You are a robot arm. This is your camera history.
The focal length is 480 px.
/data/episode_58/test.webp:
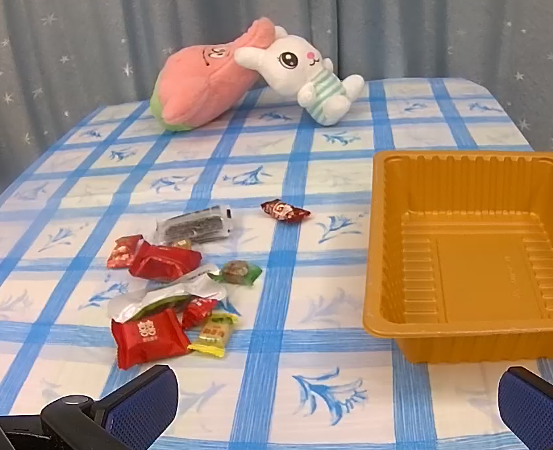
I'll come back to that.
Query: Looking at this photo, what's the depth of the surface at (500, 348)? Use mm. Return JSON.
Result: {"answer_mm": 319}
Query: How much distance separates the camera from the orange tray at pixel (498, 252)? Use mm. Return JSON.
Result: {"answer_mm": 448}
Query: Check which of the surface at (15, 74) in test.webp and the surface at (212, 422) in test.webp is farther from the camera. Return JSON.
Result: {"answer": "surface at (15, 74) in test.webp"}
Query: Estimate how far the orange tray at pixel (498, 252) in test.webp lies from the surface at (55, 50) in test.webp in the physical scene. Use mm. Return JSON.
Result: {"answer_mm": 984}
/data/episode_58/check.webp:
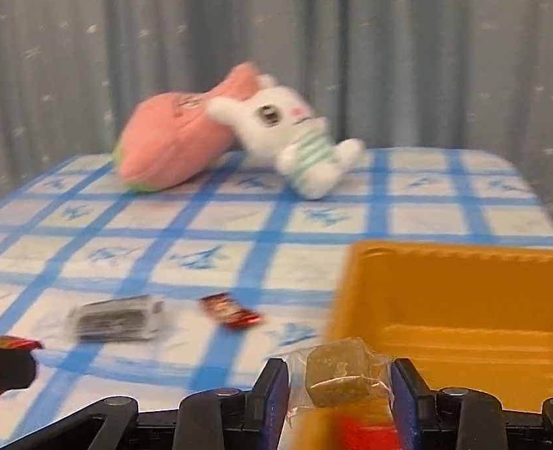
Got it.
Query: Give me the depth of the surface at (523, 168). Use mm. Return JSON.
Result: {"answer_mm": 812}
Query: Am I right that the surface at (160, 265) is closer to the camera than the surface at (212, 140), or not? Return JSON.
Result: {"answer": true}
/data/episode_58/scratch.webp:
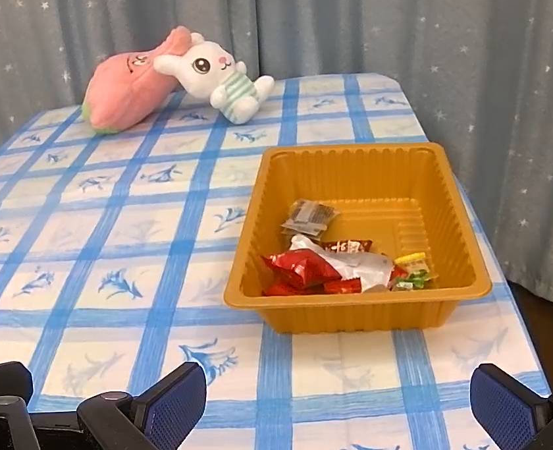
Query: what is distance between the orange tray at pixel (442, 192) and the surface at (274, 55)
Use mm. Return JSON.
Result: {"answer_mm": 625}
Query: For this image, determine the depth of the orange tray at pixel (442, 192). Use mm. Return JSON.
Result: {"answer_mm": 491}
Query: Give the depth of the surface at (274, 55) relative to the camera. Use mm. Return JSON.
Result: {"answer_mm": 997}
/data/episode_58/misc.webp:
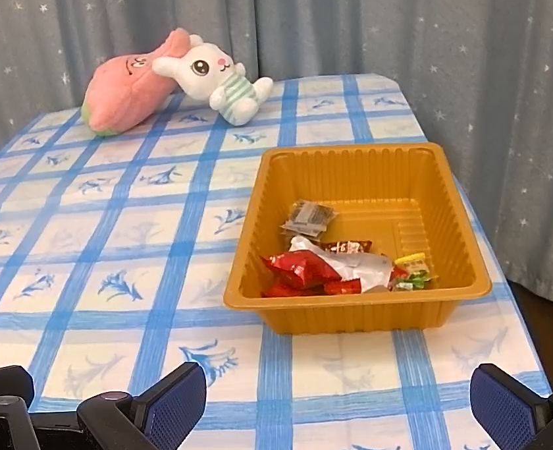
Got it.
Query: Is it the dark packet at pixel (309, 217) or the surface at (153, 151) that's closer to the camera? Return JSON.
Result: {"answer": "dark packet at pixel (309, 217)"}
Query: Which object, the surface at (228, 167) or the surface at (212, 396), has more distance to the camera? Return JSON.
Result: {"answer": "surface at (228, 167)"}
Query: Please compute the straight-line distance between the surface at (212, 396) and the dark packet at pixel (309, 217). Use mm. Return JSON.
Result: {"answer_mm": 216}
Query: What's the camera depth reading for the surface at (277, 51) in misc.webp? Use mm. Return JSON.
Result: {"answer_mm": 984}
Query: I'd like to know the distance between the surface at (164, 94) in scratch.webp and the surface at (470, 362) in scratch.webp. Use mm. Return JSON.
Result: {"answer_mm": 676}
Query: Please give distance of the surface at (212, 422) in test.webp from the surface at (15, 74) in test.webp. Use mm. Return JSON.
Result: {"answer_mm": 1001}
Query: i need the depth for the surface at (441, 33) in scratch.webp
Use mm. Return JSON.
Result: {"answer_mm": 947}
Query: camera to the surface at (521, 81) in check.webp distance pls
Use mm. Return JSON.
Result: {"answer_mm": 754}
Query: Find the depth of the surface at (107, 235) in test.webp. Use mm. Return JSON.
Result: {"answer_mm": 567}
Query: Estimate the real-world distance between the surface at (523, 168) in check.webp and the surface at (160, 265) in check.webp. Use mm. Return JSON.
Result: {"answer_mm": 661}
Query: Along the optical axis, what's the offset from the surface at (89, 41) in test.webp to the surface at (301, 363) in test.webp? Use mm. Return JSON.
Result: {"answer_mm": -590}
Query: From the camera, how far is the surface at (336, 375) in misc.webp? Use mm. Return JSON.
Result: {"answer_mm": 385}
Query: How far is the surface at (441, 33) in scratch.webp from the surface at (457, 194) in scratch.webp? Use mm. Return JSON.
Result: {"answer_mm": 631}
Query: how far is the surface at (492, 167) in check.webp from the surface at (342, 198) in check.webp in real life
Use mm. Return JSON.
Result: {"answer_mm": 257}
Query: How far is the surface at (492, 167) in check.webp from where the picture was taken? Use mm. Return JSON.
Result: {"answer_mm": 687}
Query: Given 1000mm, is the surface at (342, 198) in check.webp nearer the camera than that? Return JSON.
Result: {"answer": true}
